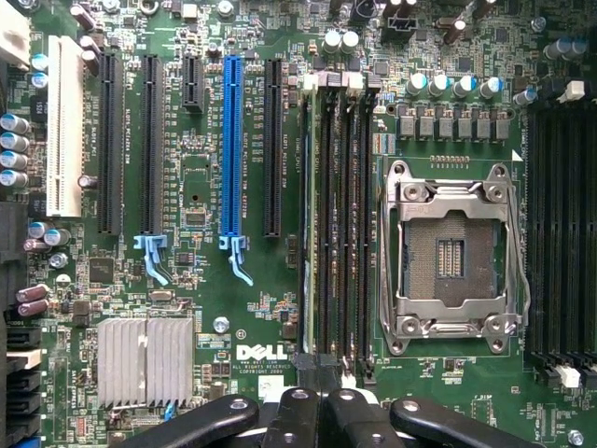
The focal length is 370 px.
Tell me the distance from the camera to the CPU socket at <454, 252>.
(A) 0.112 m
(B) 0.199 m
B
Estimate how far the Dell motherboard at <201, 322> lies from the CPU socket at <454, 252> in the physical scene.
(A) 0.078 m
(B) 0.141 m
B
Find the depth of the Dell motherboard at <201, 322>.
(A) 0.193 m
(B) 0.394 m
A
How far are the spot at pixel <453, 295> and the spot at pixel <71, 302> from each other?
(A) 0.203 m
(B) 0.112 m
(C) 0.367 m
A
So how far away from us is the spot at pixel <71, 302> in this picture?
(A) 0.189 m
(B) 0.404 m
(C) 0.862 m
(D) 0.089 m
A
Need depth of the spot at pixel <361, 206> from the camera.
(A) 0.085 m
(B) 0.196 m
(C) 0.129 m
B
